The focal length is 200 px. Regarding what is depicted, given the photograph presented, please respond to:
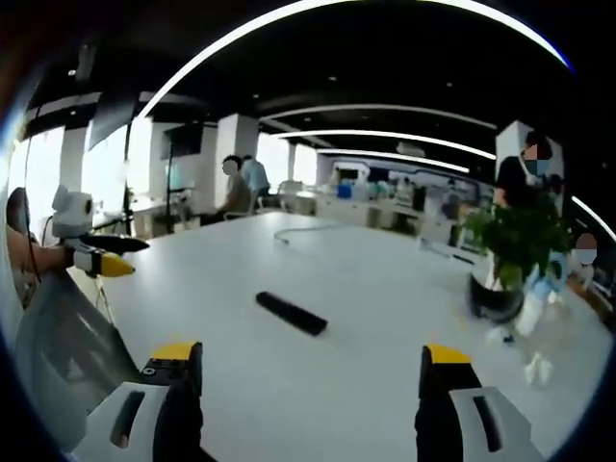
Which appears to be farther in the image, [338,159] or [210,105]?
[338,159]

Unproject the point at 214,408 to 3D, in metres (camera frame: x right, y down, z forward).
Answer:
(-0.106, 0.180, 0.155)

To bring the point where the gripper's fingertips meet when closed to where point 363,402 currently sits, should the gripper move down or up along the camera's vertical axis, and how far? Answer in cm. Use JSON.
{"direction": "down", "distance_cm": 13.0}

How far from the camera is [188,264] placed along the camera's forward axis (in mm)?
493

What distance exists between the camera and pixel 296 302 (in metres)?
0.39

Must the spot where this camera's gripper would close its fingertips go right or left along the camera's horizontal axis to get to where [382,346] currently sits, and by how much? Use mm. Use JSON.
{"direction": "right", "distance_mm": 105}

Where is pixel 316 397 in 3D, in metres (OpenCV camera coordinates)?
(0.008, 0.178, 0.192)

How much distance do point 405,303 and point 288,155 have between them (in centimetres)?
563.8

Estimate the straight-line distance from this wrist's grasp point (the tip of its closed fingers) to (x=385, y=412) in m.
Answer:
0.16

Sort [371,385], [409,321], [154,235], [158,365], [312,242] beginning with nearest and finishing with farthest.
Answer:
[158,365]
[371,385]
[409,321]
[312,242]
[154,235]

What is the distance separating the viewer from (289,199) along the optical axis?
2995 millimetres

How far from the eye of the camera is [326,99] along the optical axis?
9.154 ft

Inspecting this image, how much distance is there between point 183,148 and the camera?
1469 mm

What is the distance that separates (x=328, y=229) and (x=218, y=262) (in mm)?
597

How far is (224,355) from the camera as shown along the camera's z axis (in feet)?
0.78

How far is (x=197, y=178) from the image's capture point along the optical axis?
145.42 inches

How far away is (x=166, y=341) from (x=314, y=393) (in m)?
0.23

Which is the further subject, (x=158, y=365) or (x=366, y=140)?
(x=366, y=140)

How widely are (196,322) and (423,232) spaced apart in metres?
2.72

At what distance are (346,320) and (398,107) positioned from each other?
11.986 ft

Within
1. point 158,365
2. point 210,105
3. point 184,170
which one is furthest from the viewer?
point 184,170

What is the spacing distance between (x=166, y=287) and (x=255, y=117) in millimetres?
4268

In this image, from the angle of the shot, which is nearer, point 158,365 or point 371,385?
point 158,365

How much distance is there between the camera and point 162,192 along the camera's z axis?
3.30 m

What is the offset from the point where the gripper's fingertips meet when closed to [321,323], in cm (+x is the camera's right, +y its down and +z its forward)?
(0.9, 6.9, 18.7)

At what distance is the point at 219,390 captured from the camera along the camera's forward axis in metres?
0.18

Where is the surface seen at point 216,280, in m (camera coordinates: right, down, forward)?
(-0.216, 0.077, 0.434)
